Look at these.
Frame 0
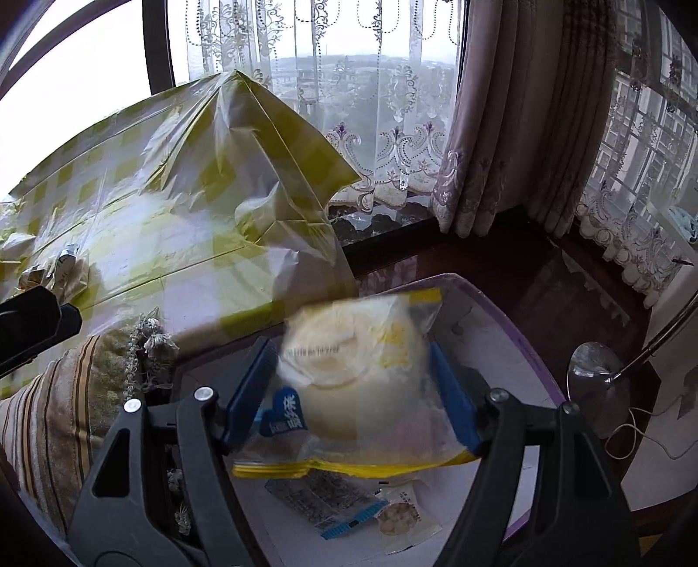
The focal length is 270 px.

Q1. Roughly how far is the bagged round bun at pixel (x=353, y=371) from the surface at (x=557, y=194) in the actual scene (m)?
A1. 1.452

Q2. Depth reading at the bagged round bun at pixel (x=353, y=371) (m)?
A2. 0.086

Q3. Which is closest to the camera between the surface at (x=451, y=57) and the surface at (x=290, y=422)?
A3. surface at (x=290, y=422)

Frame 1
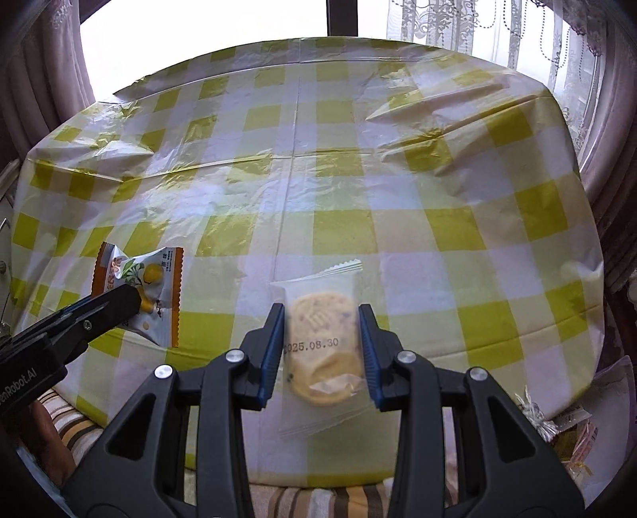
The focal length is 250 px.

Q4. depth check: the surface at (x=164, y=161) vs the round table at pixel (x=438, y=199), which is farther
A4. surface at (x=164, y=161)

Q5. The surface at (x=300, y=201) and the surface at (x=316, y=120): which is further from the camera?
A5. surface at (x=316, y=120)

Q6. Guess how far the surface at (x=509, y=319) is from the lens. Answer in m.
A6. 0.151

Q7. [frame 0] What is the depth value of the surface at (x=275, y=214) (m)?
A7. 0.244

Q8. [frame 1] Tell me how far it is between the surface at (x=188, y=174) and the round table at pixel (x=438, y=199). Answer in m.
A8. 0.319

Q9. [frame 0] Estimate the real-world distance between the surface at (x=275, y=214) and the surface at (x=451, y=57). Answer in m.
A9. 0.969

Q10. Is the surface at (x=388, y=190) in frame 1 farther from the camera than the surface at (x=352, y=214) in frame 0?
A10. No

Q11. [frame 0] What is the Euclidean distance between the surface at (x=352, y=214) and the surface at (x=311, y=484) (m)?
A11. 1.050

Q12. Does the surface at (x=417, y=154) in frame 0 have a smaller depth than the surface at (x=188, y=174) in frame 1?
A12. No

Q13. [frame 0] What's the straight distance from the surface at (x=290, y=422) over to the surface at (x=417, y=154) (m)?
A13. 1.073

